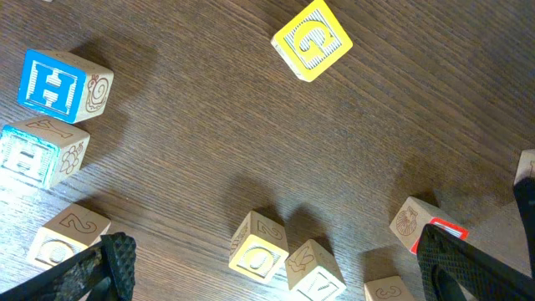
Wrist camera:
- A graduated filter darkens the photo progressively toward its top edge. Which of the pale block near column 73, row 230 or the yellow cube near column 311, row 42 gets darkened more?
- The yellow cube
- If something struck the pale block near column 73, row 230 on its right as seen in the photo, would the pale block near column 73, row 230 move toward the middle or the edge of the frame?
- The edge
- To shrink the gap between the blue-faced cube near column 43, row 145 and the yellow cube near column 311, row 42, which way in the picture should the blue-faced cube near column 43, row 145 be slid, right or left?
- Right
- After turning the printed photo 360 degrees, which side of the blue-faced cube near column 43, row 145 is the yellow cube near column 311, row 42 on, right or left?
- Right
